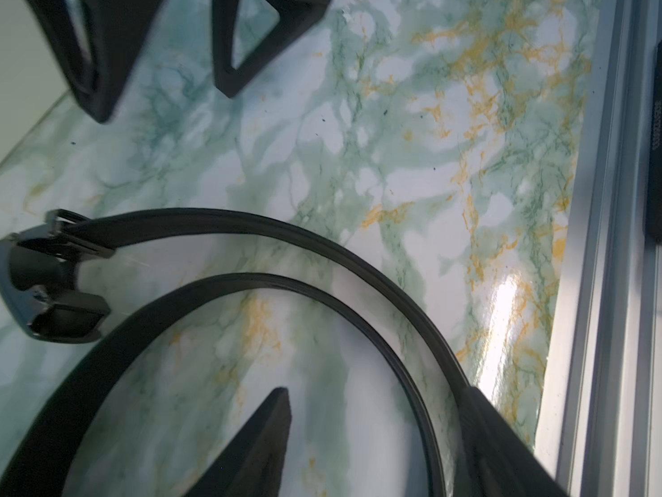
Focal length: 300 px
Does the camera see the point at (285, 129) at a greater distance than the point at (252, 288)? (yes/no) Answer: Yes.
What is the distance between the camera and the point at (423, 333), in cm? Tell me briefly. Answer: Maybe 18.1 cm.
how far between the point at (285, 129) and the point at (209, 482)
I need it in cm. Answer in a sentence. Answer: My estimate is 21.9 cm.
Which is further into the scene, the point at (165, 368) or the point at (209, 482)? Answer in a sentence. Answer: The point at (165, 368), it's more distant.
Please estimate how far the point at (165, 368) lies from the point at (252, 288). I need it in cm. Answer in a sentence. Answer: My estimate is 6.6 cm.
